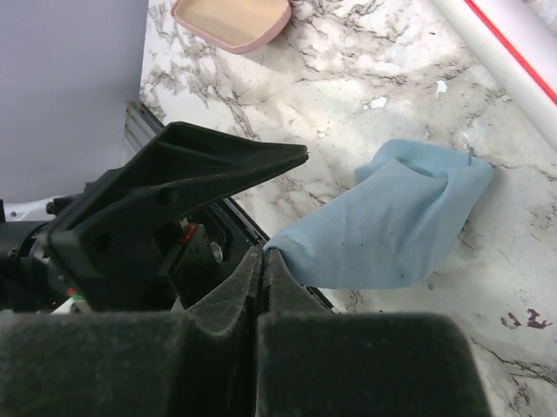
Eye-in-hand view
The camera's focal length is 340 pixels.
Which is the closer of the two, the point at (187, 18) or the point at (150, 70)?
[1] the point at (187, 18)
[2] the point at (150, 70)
[1]
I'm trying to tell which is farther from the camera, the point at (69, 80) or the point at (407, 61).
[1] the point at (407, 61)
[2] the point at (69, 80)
[2]
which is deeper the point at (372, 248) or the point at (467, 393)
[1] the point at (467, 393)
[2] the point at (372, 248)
[2]
